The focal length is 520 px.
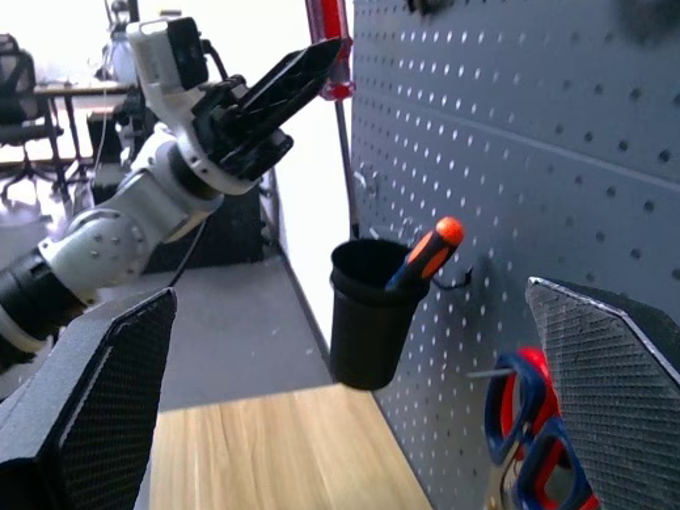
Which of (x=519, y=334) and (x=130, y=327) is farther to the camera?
(x=519, y=334)

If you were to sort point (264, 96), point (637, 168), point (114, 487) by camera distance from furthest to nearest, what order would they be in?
point (264, 96), point (637, 168), point (114, 487)

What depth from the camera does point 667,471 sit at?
0.069 meters

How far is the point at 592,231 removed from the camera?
0.281 meters

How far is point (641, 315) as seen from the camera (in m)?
0.080

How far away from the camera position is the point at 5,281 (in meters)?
0.323

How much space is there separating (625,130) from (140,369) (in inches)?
10.06

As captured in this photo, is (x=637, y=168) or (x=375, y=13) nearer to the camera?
(x=637, y=168)

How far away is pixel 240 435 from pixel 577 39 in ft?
1.762

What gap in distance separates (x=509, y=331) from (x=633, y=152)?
0.152m

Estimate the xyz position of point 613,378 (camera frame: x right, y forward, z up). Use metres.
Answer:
(0.041, 0.081, -0.019)

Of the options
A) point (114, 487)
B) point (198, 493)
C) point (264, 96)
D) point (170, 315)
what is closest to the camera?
point (114, 487)

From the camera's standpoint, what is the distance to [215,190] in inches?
14.24

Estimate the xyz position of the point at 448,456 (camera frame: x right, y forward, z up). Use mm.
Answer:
(101, 488, -190)

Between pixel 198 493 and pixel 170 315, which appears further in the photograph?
pixel 198 493

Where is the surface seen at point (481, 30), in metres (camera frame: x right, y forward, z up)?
(0.095, 0.360, 0.152)

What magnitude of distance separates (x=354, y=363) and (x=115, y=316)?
39.3 cm

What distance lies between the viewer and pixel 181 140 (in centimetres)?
33.6

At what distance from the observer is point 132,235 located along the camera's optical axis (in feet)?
1.131

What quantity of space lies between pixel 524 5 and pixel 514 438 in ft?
0.843

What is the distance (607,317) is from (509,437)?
0.846ft

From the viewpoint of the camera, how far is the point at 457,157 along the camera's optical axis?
1.340 feet

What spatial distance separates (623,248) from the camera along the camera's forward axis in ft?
0.865
